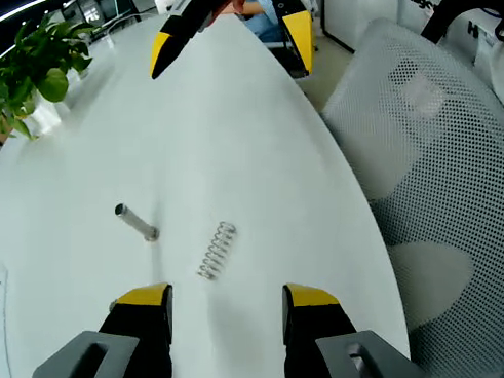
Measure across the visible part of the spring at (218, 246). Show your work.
Physical size ≈ 5.4 cm
Edges: (206, 277), (229, 223)
Apparent size = √((229 - 206)² + (277 - 223)²) = 59 px
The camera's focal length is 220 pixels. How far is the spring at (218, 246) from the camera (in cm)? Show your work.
Depth = focal length × physical size / apparent size = 220 × 5.4 / 59 = 20.1 cm
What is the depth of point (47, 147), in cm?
38.9
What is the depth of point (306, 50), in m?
0.114
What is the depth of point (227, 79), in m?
0.341
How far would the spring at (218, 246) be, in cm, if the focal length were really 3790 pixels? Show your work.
Depth = focal length × physical size / apparent size = 3790 × 5.4 / 59 = 346.9 cm
